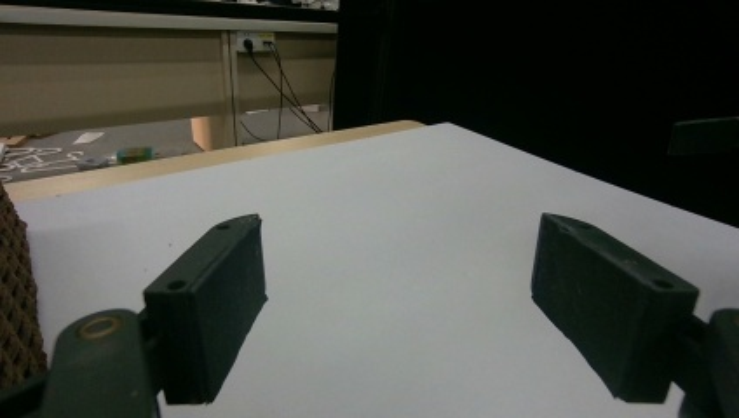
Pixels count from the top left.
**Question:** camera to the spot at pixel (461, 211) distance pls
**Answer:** Around 43.1 centimeters.

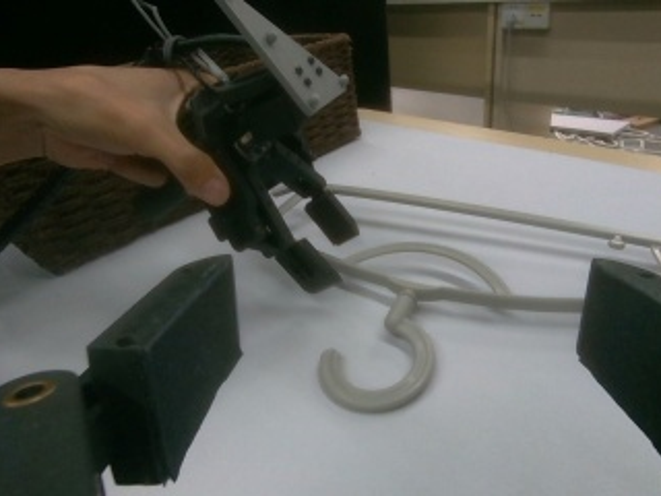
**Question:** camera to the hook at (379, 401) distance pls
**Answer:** Around 23.4 centimeters.

